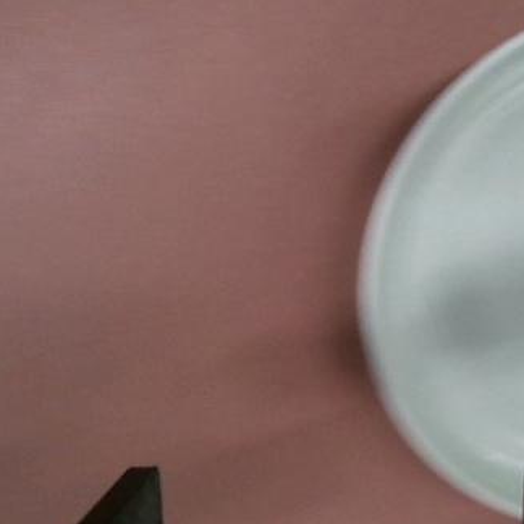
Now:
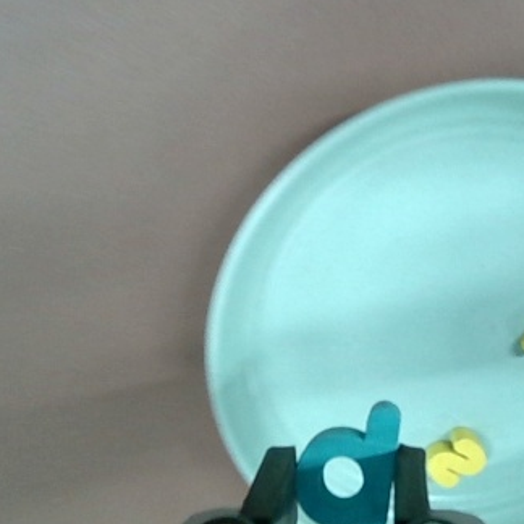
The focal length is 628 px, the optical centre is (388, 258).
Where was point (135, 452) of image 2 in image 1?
[294, 431]
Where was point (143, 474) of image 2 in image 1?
[303, 454]
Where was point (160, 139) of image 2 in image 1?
[293, 114]
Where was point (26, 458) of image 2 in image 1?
[193, 447]
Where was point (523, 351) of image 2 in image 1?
out of view
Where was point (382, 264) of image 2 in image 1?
[520, 210]
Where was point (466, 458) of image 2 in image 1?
out of view
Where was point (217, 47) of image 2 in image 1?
[338, 16]
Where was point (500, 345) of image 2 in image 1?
out of view
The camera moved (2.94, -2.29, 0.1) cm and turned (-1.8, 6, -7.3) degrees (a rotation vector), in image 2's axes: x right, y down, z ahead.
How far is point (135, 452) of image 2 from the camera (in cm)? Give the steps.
Same point in image 1: (294, 431)
Lens distortion: small
Corrected for the turn = (294, 431) rotated by (1.8, -6, 7.3) degrees = (206, 396)
Parallax in x = 206 - 135 = 71 px
Pixels from centre = 206 - 388 = -182 px
Depth = (focal length * move right - pixels from centre * move ahead) / parallax = (628 * 2.94 - (-182) * 0.1) / 71 = (1846.32 - (-18.2)) / 71 = 1864.52 / 71 = 26.3 cm
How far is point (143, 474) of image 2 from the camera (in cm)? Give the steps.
Same point in image 1: (303, 454)
Lens distortion: small
Corrected for the turn = (303, 454) rotated by (1.8, -6, 7.3) degrees = (213, 420)
Parallax in x = 213 - 143 = 70 px
Pixels from centre = 213 - 388 = -175 px
Depth = (focal length * move right - pixels from centre * move ahead) / parallax = (628 * 2.94 - (-175) * 0.1) / 70 = (1846.32 - (-17.5)) / 70 = 1863.82 / 70 = 26.6 cm
